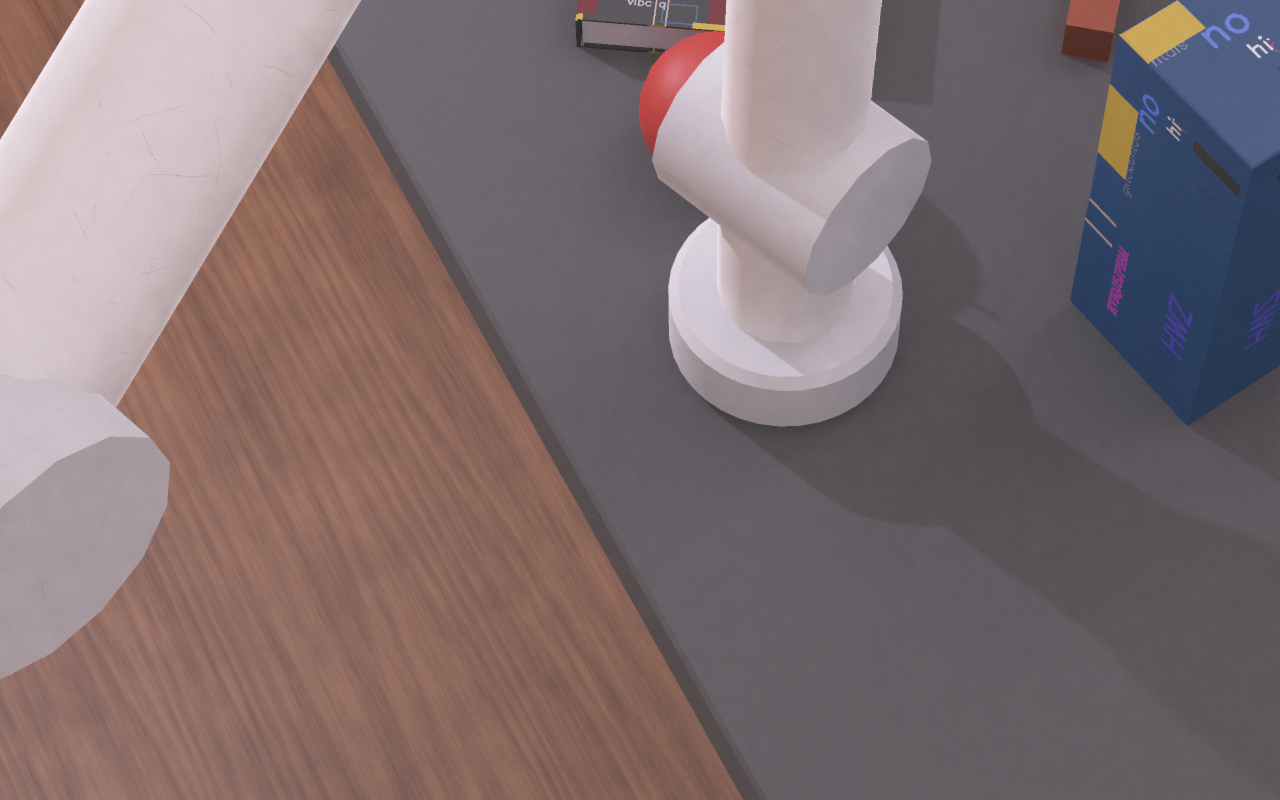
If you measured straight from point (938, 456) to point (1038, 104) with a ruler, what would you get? ~0.18 m.
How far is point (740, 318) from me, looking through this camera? ~1.29 m.
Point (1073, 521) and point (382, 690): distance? ~0.91 m.
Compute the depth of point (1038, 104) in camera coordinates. ~1.39 m.
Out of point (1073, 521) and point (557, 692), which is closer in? Point (1073, 521).
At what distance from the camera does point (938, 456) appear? ~1.30 m.
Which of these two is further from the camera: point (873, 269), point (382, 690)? Point (382, 690).
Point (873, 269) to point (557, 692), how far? ~0.86 m.
